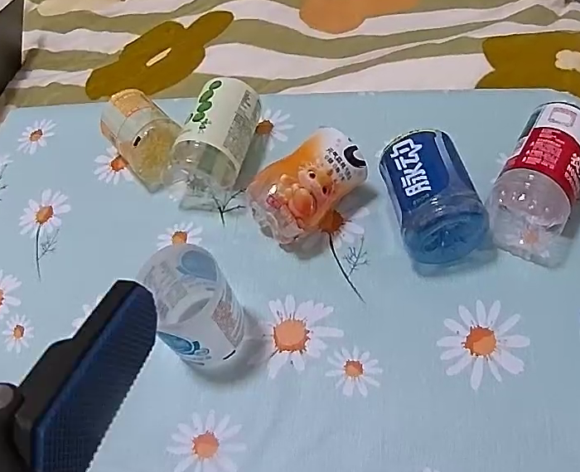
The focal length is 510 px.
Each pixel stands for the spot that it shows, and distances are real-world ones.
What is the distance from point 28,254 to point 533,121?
476mm

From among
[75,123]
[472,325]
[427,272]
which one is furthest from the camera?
[75,123]

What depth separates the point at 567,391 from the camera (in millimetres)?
302

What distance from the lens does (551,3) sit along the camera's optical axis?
76.1 cm

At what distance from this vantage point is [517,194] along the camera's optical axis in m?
0.343

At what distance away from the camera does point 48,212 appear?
476 millimetres

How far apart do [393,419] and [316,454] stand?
0.184 ft

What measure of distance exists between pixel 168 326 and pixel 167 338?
1.9 cm

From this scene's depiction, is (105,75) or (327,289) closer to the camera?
(327,289)

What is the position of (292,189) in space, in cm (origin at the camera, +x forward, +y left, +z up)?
(37.3, -0.1, 3.4)

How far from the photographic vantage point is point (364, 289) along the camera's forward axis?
0.381 m

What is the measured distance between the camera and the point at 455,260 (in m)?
0.372

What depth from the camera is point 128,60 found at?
938mm

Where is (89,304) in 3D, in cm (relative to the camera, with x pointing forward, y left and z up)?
(41.1, 17.1, -6.3)

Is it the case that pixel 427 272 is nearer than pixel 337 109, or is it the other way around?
pixel 427 272

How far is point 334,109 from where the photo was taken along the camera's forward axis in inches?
19.43

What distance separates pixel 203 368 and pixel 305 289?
0.322ft

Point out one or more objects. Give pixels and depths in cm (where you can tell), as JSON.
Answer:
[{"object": "pale blue label", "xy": [196, 313], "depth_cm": 30.8}, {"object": "red label", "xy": [550, 154], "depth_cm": 34.3}, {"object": "orange printed cup", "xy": [306, 186], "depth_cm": 37.7}, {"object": "yellow-orange labelled clear cup", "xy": [138, 136]}, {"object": "deep blue labelled cup", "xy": [431, 190], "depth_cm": 34.5}]
